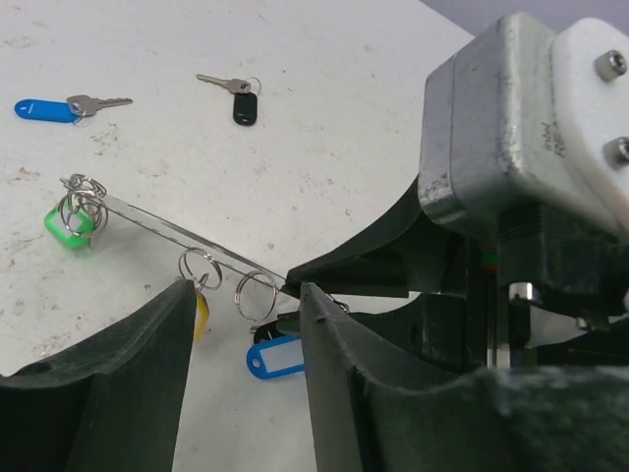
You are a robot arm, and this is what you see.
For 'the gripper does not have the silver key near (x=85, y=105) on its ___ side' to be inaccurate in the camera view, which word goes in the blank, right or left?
Left
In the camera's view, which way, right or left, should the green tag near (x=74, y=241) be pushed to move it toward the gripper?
Right
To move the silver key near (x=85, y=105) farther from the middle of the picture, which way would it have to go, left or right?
Left
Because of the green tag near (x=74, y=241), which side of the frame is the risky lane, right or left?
Left
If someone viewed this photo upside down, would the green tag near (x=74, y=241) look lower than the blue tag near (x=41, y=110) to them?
No
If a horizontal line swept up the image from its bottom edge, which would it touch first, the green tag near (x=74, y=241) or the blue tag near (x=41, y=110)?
The green tag
